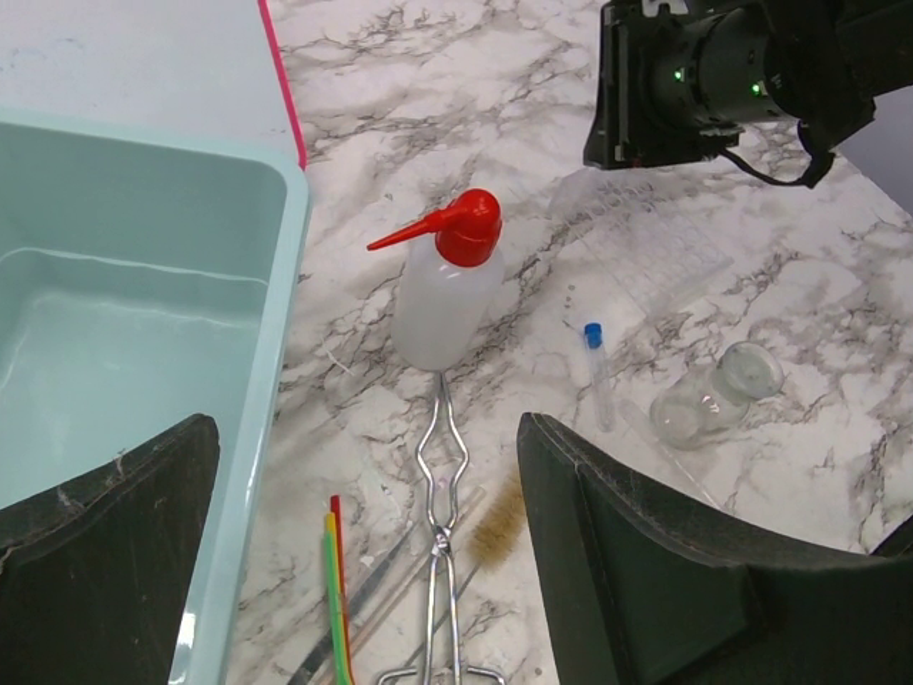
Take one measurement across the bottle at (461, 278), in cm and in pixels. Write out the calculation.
True span ≈ 6.9 cm
Edges: (397, 296), (503, 267)
Span in pixels = √((503 − 397)² + (296 − 267)²) = 110 px
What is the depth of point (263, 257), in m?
0.383
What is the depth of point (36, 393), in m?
0.391
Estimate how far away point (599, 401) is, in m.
0.449
